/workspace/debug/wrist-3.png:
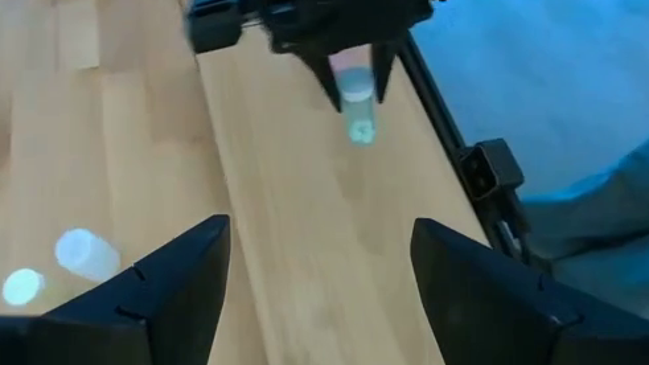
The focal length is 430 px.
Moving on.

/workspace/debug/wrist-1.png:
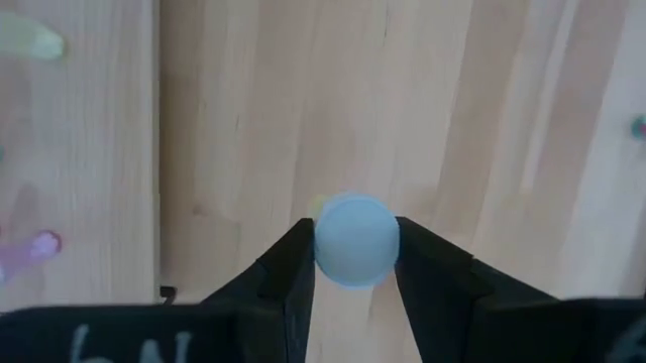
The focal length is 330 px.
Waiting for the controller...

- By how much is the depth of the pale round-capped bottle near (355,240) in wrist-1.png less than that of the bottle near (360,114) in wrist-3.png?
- 218 millimetres
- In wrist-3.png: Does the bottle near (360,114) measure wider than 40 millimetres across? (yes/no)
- No
